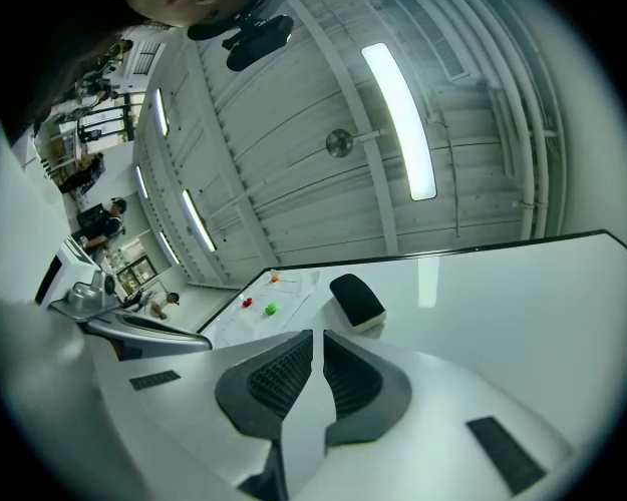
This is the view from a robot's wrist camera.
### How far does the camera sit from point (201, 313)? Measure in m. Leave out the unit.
2.73

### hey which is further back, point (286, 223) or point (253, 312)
point (286, 223)

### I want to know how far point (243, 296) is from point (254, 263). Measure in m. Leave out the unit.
2.26

